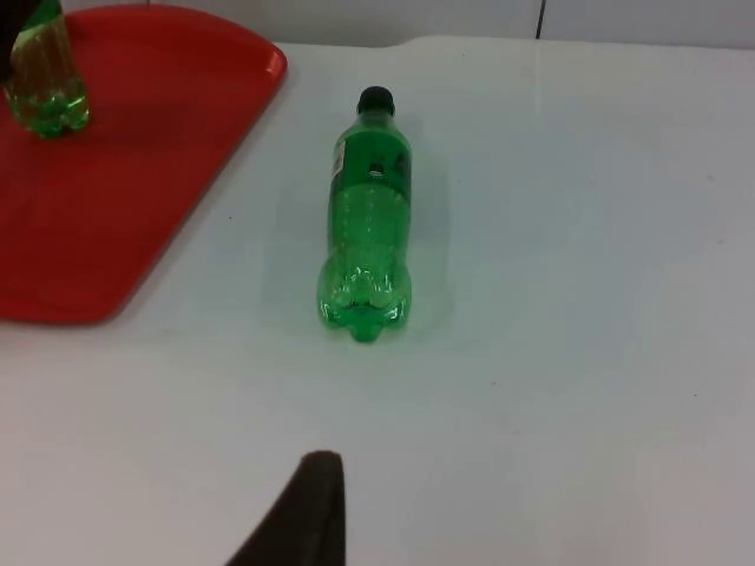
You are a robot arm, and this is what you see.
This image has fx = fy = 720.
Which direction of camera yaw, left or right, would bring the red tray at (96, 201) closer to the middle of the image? left
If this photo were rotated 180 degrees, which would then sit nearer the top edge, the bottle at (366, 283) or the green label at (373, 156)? the bottle
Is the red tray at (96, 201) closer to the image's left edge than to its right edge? yes
